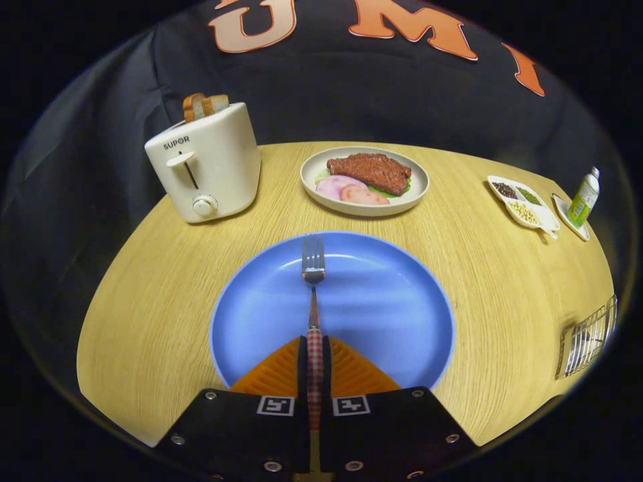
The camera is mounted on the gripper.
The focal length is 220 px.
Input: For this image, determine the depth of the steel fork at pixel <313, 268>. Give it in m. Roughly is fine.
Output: 0.20 meters.
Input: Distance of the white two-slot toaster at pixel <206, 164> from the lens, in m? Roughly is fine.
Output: 0.22 meters.
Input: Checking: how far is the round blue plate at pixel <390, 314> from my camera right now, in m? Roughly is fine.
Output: 0.17 meters.
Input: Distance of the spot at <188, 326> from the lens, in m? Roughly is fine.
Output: 0.18 meters.
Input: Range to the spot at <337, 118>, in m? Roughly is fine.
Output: 0.52 meters.
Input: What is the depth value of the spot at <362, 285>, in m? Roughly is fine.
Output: 0.20 meters.
